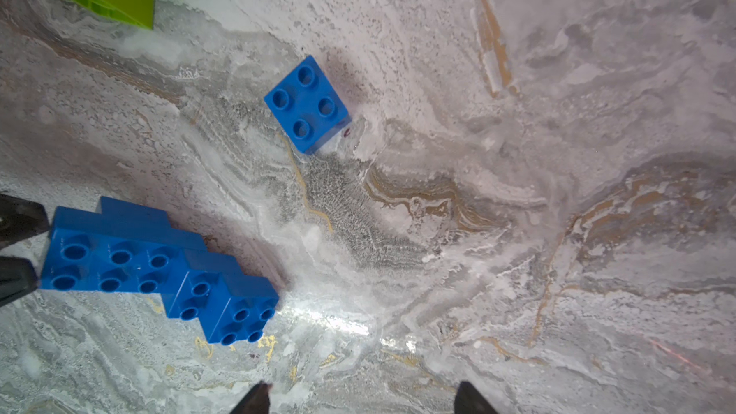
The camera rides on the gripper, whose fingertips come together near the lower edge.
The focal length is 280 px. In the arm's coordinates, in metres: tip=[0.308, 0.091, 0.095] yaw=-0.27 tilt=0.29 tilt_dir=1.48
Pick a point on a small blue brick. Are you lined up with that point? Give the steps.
Small blue brick: pixel (304, 101)
Where the gripper would land: (366, 300)
Gap right in the image ≈ -0.032 m
Gap up in the image ≈ 0.106 m
Image right, in the arm's axes = (cos(yaw), sin(yaw)) = (cos(-0.27), sin(-0.27)) = (0.964, -0.267)
Image up, in the arm's axes = (-sin(yaw), cos(yaw)) = (0.267, 0.964)
Move = gap right * image right + gap up * image up = -0.032 * (0.964, -0.267) + 0.106 * (0.267, 0.964) = (-0.003, 0.111) m
New position = tip + move = (0.308, 0.091) + (-0.003, 0.111) = (0.305, 0.202) m
Length of the move = sqrt((-0.003)^2 + 0.111^2) = 0.111 m
Lined up (within 0.02 m)? 0.111 >= 0.02, so no
